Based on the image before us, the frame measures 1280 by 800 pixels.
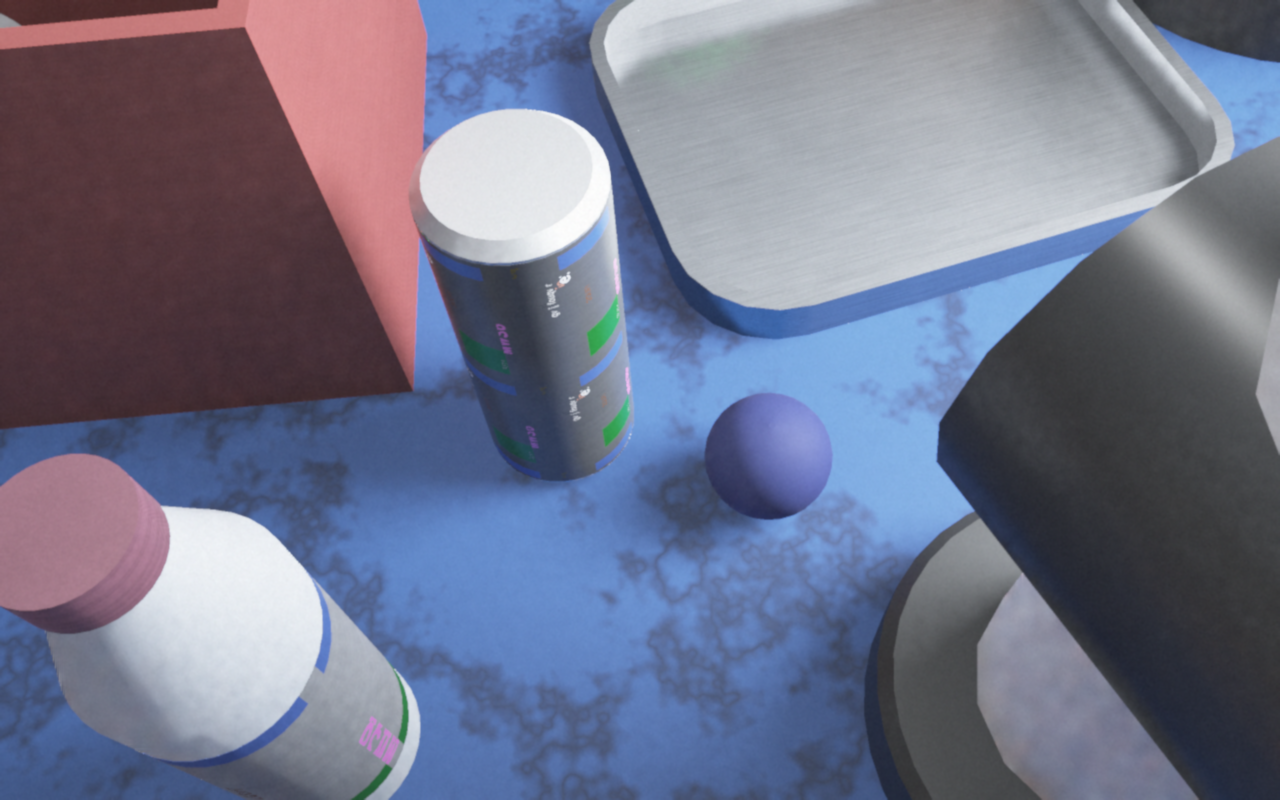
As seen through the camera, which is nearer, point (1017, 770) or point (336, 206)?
point (1017, 770)

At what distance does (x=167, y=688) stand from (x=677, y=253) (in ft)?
0.808

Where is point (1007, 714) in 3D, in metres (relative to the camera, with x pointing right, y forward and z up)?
(0.096, 0.269, -0.082)

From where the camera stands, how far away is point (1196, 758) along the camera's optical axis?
17.3 centimetres

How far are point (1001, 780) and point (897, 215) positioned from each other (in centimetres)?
22.8

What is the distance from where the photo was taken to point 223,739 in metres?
0.221

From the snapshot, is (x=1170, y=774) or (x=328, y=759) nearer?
(x=1170, y=774)

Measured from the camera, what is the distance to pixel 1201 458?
159mm

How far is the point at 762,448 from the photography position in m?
0.326

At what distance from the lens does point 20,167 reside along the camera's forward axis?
277mm

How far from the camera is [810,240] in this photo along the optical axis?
41.5cm

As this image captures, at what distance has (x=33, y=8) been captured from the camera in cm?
45.4

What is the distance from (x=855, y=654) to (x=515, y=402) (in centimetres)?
13.7

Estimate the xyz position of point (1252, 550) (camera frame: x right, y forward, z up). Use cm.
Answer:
(9.2, 15.5, -2.3)

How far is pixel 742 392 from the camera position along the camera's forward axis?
1.261 ft

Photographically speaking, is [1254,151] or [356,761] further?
[356,761]

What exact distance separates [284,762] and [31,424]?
217 mm
